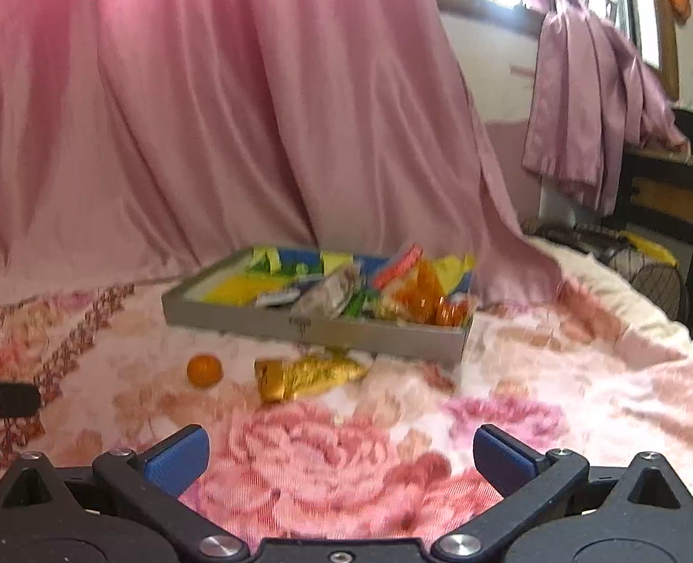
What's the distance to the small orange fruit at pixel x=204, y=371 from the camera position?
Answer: 0.348m
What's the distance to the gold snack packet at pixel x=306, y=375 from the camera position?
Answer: 0.361m
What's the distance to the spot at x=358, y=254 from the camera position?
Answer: 0.646m
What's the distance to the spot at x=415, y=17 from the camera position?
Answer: 0.561m
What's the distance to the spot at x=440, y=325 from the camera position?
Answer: 0.399m
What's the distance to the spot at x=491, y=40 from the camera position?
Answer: 0.728m
